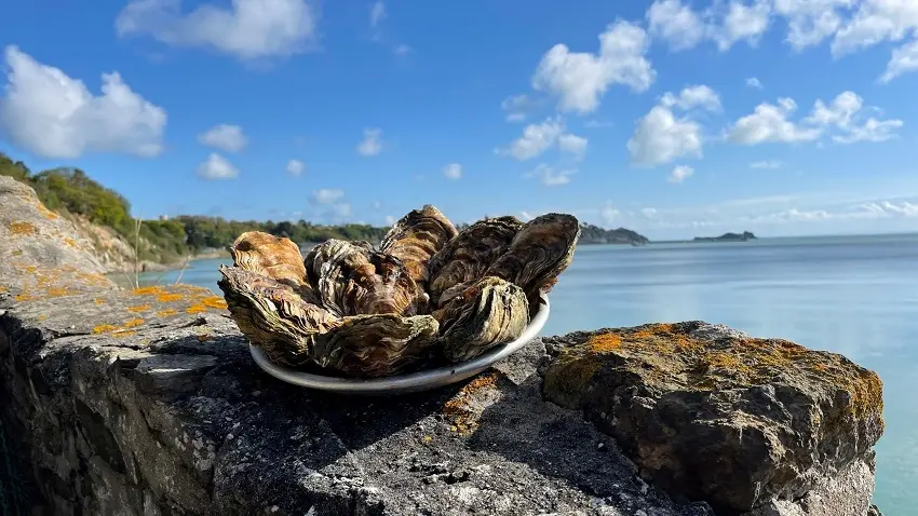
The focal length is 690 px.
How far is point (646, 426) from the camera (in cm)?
51.2
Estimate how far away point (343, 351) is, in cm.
51.0
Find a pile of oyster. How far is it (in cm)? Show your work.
Location: (396, 293)
Opposite edges: (231, 315), (568, 263)
Span in pixels = sqrt((568 - 231)**2 + (315 - 263)**2) = 341 px
Real span ~ 29.2 cm
Depth = focal length * real span / span in pixels = 690 * 29.2 / 341 = 59.1 cm
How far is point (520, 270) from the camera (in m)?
0.609
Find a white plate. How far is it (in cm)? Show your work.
Location: (413, 378)
Opposite edges: (266, 371), (538, 335)
Span in pixels = sqrt((538 - 266)**2 + (371 - 335)**2) = 274 px
Real span ~ 21.6 cm
Depth = focal length * real span / span in pixels = 690 * 21.6 / 274 = 54.4 cm
